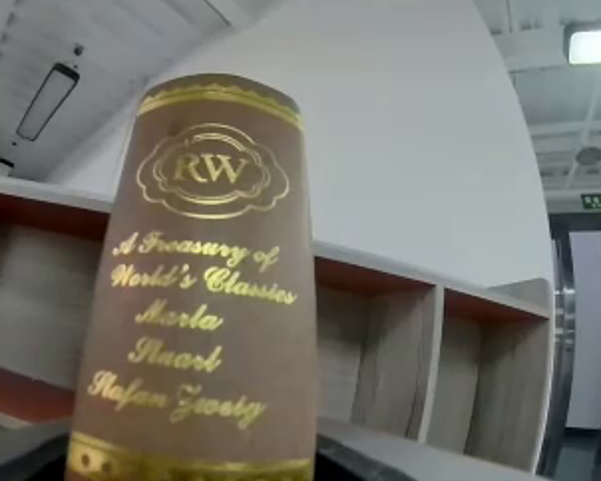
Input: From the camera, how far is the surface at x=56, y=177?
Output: 269.3 cm
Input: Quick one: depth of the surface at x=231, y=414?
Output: 5.8 cm
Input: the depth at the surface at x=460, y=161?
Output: 70.0 cm
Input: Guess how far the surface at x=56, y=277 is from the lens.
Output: 29.6 cm
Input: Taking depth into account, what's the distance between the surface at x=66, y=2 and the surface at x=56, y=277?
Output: 205.6 cm
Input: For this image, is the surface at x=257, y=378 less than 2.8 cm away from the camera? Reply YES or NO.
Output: NO
